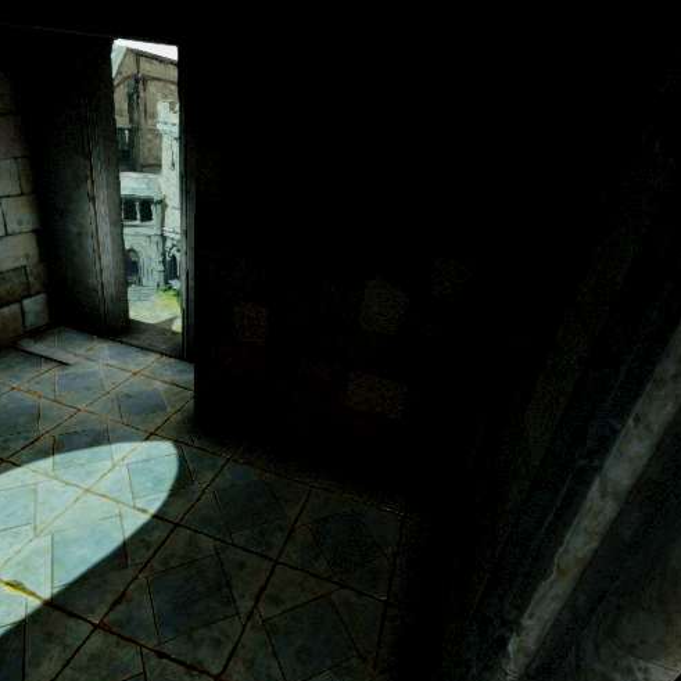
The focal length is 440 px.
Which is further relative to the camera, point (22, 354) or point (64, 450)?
point (22, 354)

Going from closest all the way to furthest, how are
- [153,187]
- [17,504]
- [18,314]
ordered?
[17,504] < [18,314] < [153,187]

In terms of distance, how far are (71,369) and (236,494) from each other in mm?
3100

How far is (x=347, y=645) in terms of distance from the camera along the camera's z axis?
315cm

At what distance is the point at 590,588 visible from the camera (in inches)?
41.5

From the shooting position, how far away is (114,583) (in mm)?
3281

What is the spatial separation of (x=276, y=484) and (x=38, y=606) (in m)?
2.07

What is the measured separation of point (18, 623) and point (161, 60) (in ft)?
166

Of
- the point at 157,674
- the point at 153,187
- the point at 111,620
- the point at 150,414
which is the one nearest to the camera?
the point at 157,674

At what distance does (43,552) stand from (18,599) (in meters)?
0.39

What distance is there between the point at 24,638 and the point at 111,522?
39.0 inches

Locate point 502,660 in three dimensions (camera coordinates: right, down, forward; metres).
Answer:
(0.44, 0.88, 1.22)

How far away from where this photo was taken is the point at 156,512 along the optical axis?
3.91 meters

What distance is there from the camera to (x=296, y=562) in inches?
145

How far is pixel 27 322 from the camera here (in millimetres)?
6112

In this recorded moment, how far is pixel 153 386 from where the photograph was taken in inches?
222

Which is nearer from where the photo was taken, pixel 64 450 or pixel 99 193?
pixel 64 450

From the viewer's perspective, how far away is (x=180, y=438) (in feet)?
15.8

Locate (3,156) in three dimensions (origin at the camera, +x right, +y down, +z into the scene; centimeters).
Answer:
(-406, -221, 527)

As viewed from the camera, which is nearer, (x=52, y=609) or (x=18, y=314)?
(x=52, y=609)

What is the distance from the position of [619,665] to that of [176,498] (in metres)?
3.85

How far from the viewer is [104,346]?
635cm

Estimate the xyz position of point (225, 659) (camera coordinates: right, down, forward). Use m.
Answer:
(-0.78, 2.15, 2.94)
